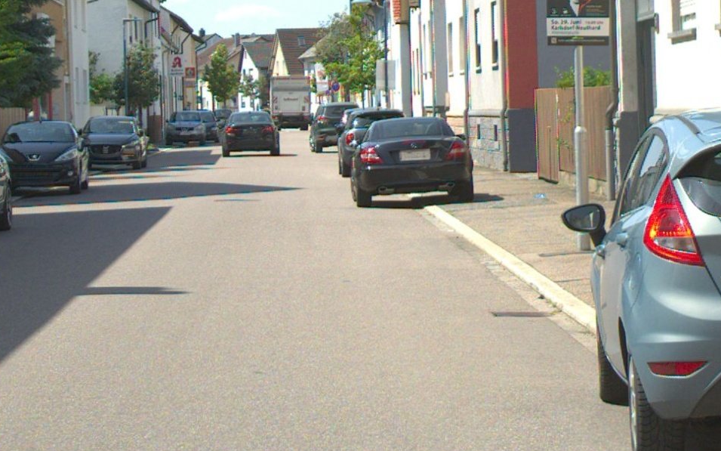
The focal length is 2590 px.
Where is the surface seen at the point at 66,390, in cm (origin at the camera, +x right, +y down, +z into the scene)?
(-157, 87, 1378)

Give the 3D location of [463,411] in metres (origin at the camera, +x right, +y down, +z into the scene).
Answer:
(0.52, 0.93, 13.04)

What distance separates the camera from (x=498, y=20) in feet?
193

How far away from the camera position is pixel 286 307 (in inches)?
778

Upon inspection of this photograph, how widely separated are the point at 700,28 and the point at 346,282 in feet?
30.3

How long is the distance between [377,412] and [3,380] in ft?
8.49

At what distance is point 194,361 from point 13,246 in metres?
14.4

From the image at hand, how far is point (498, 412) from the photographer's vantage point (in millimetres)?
13062

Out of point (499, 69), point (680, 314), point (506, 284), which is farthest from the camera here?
point (499, 69)

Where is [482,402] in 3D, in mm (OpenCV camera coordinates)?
(627, 905, 13398)

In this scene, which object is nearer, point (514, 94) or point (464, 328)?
point (464, 328)

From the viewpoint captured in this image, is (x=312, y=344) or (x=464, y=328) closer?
(x=312, y=344)

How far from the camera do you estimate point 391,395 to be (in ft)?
44.9

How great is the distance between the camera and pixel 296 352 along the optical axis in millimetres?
16097

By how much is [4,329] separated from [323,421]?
590 cm

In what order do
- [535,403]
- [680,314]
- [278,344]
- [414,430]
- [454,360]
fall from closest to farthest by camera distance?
[680,314] → [414,430] → [535,403] → [454,360] → [278,344]

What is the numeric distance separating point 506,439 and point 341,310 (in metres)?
7.56

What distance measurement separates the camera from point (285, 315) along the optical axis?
19.1 m

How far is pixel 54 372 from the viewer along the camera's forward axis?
48.9 ft

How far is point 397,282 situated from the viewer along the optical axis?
22.5 metres

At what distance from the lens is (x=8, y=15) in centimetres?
5997

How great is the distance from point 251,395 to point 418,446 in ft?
6.51

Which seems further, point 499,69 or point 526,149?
point 499,69
